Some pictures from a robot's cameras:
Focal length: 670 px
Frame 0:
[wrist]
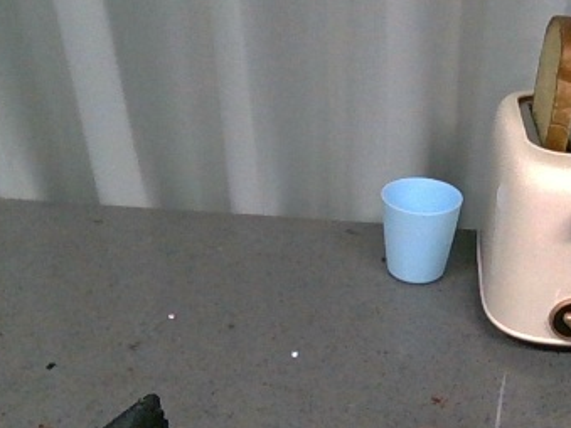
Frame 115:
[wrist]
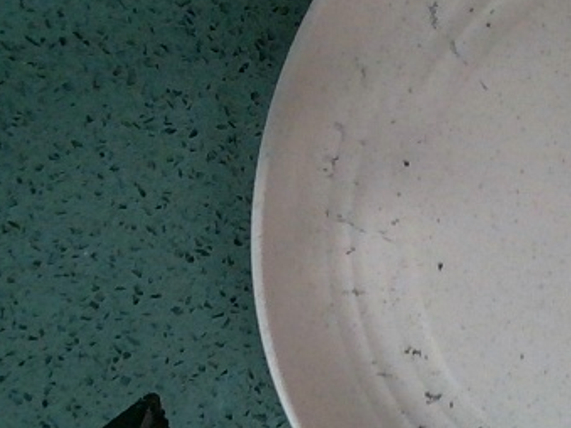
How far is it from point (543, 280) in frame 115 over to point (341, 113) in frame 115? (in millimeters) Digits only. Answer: 69
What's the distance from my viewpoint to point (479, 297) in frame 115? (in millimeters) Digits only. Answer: 174
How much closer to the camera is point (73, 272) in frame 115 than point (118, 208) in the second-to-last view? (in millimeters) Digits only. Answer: 633
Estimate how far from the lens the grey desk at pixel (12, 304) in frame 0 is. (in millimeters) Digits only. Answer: 640
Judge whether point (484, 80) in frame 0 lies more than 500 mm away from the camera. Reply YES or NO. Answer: YES
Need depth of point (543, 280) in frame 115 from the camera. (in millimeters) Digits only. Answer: 171
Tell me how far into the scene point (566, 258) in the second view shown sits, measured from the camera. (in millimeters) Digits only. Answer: 169
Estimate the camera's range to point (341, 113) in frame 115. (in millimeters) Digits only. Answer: 168
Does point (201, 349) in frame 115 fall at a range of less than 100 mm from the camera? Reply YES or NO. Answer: NO
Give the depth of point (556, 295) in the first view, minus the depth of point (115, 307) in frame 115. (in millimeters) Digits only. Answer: 312
